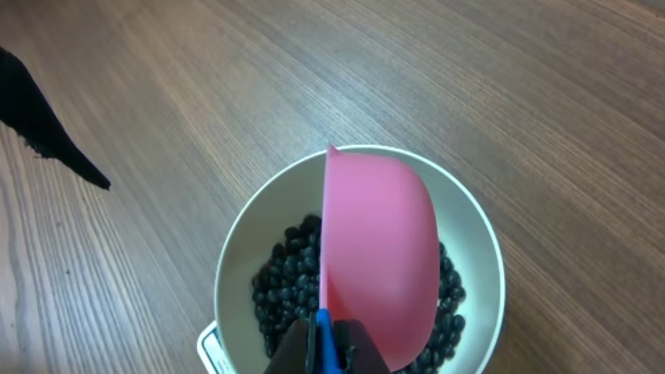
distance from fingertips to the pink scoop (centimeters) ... 3.8
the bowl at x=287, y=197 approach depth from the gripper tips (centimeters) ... 19.8
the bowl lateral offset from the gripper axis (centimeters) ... left by 3.0
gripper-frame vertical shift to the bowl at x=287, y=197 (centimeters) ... down by 6.5
